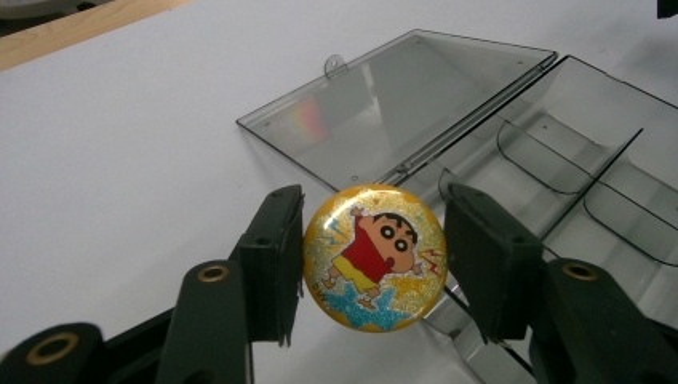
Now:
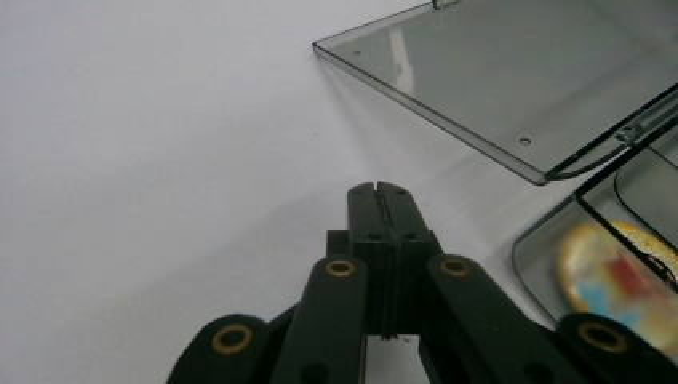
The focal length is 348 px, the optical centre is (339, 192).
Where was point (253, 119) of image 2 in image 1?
[195, 182]
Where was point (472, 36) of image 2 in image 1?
[353, 97]
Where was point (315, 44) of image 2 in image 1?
[238, 121]
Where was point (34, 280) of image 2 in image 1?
[55, 308]
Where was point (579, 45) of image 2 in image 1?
[432, 94]
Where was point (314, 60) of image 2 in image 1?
[238, 131]
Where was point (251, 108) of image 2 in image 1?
[193, 174]
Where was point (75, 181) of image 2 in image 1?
[76, 241]
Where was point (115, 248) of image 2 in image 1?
[107, 281]
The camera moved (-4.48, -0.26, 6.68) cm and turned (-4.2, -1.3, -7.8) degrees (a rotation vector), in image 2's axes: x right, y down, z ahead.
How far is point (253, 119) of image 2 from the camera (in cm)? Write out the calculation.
In image 1: (195, 182)
Lens distortion: small
Corrected for the turn = (195, 182) rotated by (4.2, 1.3, 7.8) degrees = (208, 138)
Disparity in x = 208 - 253 = -45 px
Pixels from centre = 208 - 339 = -131 px
Depth = (focal length * move right - pixels from centre * move ahead) / disparity = (348 * (-4.48) - (-131) * 6.68) / (-45) = (-1559.04 - (-875.08)) / (-45) = -683.96 / (-45) = 15.2 cm
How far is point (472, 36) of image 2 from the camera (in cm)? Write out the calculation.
In image 1: (353, 97)
Lens distortion: small
Corrected for the turn = (353, 97) rotated by (4.2, 1.3, 7.8) degrees = (376, 72)
Disparity in x = 376 - 472 = -96 px
Pixels from centre = 376 - 339 = 37 px
Depth = (focal length * move right - pixels from centre * move ahead) / disparity = (348 * (-4.48) - 37 * 6.68) / (-96) = (-1559.04 - 247.16) / (-96) = -1806.2 / (-96) = 18.8 cm
